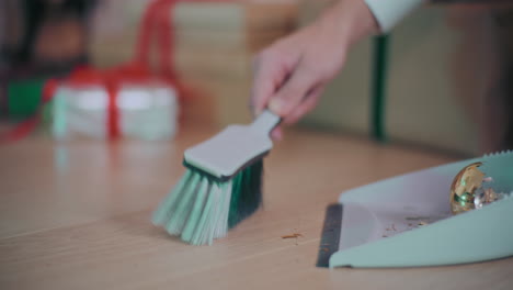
Calculate the distance from the scrub brush located at x=218, y=182 to the broken ornament piece located at x=471, y=190. Give it in centimetres. No need to be exact. Write numbers in words. twenty-seven centimetres
Range to the wrapped gift box located at x=128, y=111 (centimetres)? No need to be exact. Write numbers in words. one hundred sixty centimetres
which of point x=184, y=106 and the broken ornament piece located at x=471, y=190 does the camera see from farther away point x=184, y=106
The scrub brush located at x=218, y=182 is how far from the camera (centimetres)? No need to be exact. Write numbers in words. one hundred centimetres
What is the distance between the camera and point x=136, y=236 (centimetres)? No need to be exact. Write numbers in words. one hundred four centimetres
